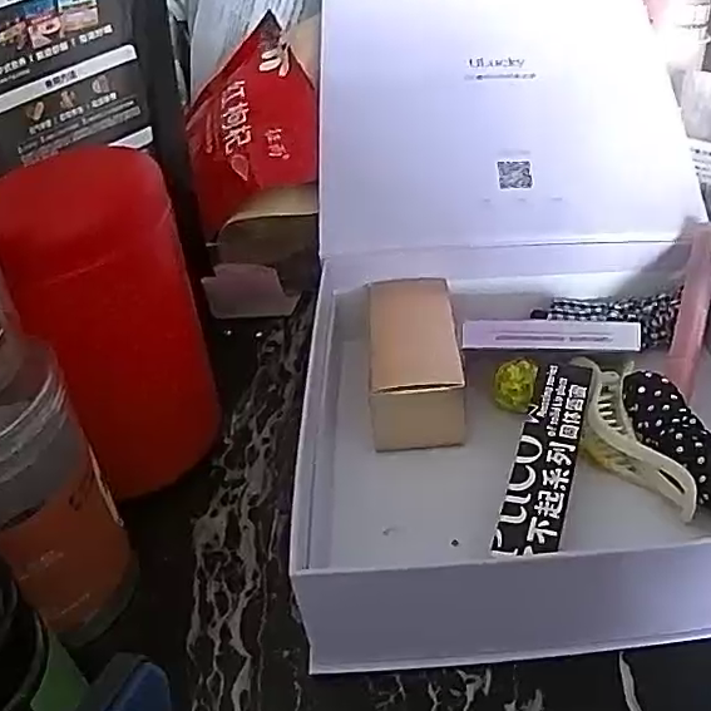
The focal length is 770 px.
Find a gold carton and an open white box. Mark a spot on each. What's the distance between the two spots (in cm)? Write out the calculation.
Gold carton: pixel (415, 380), depth ~ 34.9 cm
Open white box: pixel (569, 593), depth ~ 25.9 cm
Offset in the image plane ~ 9.8 cm
Depth offset = 34.9 - 25.9 = 9.0 cm
Distance = sqrt(offset in the image plane**2 + depth offset**2) = sqrt(9.8**2 + 9.0**2) = 13.3 cm
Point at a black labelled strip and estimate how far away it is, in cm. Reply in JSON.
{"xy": [544, 480], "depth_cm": 31.3}
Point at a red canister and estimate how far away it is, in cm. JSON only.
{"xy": [112, 317], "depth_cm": 29.5}
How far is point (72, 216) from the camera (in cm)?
27.1
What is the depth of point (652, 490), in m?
0.343
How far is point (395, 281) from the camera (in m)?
0.417
